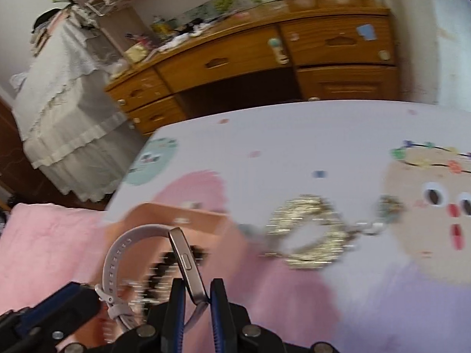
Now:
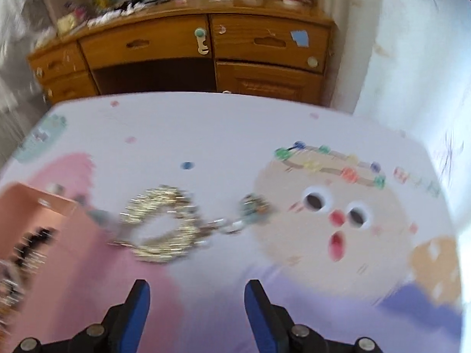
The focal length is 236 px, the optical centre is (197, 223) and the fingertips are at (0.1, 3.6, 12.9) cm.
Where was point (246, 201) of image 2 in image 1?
[381, 203]
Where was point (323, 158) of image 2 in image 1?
[431, 154]
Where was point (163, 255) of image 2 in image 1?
[317, 261]
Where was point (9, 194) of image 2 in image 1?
[138, 214]
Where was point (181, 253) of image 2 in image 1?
[334, 257]
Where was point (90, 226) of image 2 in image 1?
[239, 239]
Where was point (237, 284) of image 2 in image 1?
[383, 283]
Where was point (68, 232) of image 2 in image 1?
[222, 246]
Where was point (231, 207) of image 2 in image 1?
[368, 210]
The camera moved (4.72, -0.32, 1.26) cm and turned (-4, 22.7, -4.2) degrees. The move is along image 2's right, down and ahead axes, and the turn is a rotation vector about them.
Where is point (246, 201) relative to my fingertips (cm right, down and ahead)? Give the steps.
In image 1: (381, 203)
Lens distortion: too large to triangulate
Depth ≈ 19.0 cm
Right of the camera = (x - centre x) · depth / focal length = (246 - 197) · 19.0 / 236 = 3.9 cm
Down from the camera = (y - centre y) · depth / focal length = (201 - 223) · 19.0 / 236 = -1.8 cm
Offset = (right, down, depth) - fingertips = (3.9, -1.8, 19.0) - (0.1, 3.6, 12.9) = (3.8, -5.4, 6.1) cm
Between the fingers? no
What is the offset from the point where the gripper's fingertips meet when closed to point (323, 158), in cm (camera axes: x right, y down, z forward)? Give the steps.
In image 1: (431, 154)
Lens distortion: too large to triangulate
Depth ≈ 21.8 cm
Right of the camera ≈ 13.4 cm
Down from the camera ≈ -6.9 cm
Offset = (right, down, depth) - fingertips = (13.4, -6.9, 21.8) - (0.1, 3.6, 12.9) = (13.3, -10.5, 8.9) cm
Between the fingers? no
